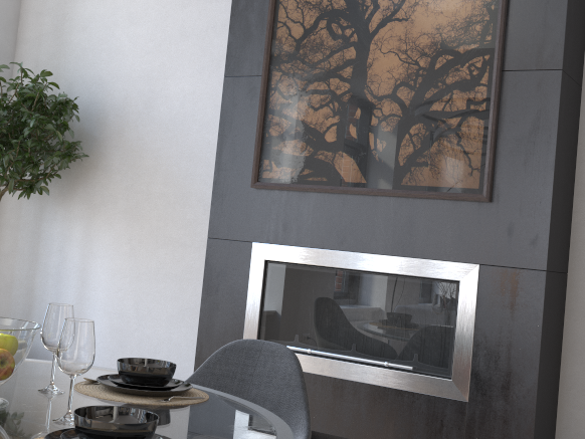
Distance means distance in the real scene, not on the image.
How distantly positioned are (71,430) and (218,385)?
1.15m

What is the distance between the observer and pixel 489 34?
3.39 metres

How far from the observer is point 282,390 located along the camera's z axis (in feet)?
8.90

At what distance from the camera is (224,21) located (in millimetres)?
4436

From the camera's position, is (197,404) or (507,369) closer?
(197,404)

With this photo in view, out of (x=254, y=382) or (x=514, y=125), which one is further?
(x=514, y=125)

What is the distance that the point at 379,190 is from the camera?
3561mm

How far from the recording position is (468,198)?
11.1 feet

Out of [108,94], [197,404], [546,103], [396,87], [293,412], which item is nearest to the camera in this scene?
[197,404]

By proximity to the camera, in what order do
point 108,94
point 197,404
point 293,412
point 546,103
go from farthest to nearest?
point 108,94 > point 546,103 > point 293,412 > point 197,404

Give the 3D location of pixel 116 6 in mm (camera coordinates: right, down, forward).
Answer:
(-965, -1166, 4810)

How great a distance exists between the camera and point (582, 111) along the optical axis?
11.6ft

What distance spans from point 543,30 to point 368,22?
28.1 inches

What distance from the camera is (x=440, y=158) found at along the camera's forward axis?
11.3 feet

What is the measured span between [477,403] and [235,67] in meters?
1.78

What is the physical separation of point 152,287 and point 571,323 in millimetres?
2069

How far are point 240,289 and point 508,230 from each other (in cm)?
119

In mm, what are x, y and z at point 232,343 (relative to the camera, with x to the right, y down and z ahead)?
(-194, 399, 2894)

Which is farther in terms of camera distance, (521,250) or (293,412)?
(521,250)

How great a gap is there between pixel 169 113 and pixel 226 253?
1003mm

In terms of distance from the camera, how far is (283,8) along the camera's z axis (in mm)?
3864

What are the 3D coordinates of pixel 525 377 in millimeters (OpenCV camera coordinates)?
(833, 564, 3250)

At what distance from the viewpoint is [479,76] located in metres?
3.40
